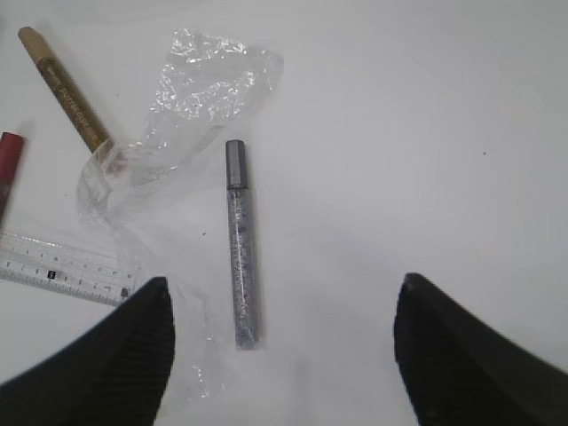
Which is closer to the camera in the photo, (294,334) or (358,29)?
(294,334)

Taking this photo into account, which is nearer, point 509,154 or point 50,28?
point 509,154

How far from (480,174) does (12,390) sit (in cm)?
25.8

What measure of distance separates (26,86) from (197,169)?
0.480 feet

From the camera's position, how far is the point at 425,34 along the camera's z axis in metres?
0.28

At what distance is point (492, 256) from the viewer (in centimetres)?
25.8

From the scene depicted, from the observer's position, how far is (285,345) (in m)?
0.27

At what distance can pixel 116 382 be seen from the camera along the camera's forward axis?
8.3 centimetres

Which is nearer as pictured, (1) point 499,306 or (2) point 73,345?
(2) point 73,345

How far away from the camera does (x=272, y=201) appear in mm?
281

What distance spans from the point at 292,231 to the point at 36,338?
0.597ft

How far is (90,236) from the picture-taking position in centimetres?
29.4

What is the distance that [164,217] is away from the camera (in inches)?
11.37

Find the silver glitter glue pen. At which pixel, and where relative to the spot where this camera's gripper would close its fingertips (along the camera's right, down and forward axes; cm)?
[241, 244], offset (-2.6, 0.4, 14.6)

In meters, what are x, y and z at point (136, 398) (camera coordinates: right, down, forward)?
(-0.032, 0.043, 0.093)

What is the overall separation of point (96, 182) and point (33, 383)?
248 millimetres

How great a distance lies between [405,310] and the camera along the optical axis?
0.11 m

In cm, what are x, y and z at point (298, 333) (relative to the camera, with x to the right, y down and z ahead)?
(0.8, 8.3, 26.5)

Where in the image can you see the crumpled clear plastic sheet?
[178, 116]
